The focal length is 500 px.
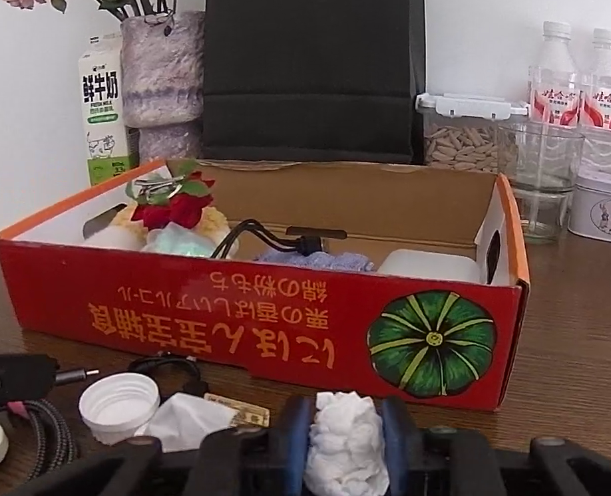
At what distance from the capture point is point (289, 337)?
0.24m

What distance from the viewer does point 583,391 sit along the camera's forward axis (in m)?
0.23

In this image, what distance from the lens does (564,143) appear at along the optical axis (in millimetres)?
450

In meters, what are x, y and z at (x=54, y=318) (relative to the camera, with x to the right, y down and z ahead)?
(-0.169, 0.043, 0.298)

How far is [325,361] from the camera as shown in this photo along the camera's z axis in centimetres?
24.0

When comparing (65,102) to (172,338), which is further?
(65,102)

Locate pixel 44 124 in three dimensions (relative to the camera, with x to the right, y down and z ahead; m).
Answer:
(-0.500, -0.242, 0.831)

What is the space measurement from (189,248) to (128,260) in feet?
0.18

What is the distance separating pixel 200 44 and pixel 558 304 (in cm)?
51.4

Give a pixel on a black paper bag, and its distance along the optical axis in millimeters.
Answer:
[315, 43], 512 millimeters

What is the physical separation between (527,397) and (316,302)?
123 mm

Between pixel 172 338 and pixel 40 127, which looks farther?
pixel 40 127

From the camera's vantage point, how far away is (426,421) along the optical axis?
0.726 feet

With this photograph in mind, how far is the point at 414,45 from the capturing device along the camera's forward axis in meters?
0.48

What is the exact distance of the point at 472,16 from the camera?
53.6 cm

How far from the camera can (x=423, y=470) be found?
83mm

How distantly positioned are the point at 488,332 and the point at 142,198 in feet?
0.79

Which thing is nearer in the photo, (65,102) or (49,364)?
(49,364)

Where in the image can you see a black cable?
(271, 236)

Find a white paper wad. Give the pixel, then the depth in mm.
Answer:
(348, 449), 108 mm
